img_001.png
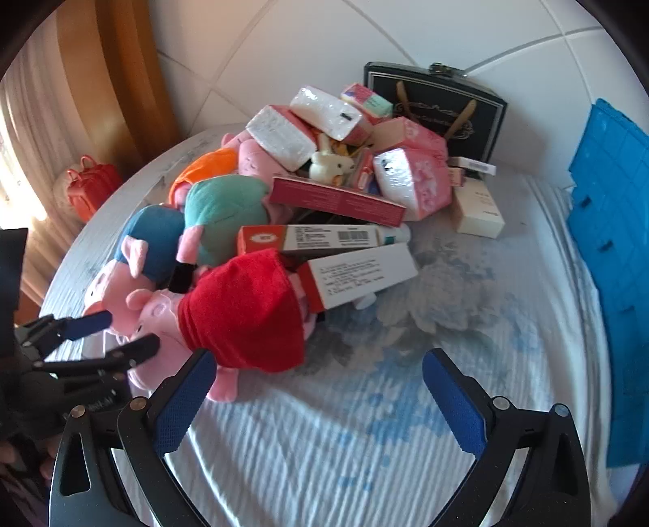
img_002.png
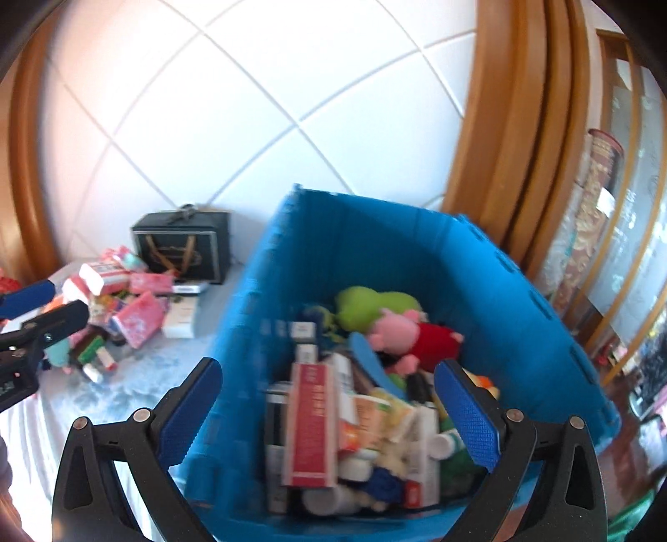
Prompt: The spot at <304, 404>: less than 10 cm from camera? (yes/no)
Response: no

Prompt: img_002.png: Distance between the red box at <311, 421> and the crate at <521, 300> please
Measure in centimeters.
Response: 34.8 cm

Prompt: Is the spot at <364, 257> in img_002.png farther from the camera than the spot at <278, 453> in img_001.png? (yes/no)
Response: yes

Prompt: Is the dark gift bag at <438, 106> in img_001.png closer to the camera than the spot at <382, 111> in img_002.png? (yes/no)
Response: yes

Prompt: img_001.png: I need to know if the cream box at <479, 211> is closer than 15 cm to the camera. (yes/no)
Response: no

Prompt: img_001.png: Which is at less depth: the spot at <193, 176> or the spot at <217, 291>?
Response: the spot at <217, 291>

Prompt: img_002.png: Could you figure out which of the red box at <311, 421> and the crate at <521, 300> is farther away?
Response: the crate

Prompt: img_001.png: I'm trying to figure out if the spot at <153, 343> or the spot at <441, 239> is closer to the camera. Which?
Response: the spot at <153, 343>

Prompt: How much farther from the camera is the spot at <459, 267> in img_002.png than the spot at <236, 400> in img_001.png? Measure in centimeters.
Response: 30.0 cm

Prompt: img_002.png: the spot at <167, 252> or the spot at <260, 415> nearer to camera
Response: the spot at <260, 415>

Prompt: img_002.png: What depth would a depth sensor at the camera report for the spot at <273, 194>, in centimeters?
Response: 67.7 cm

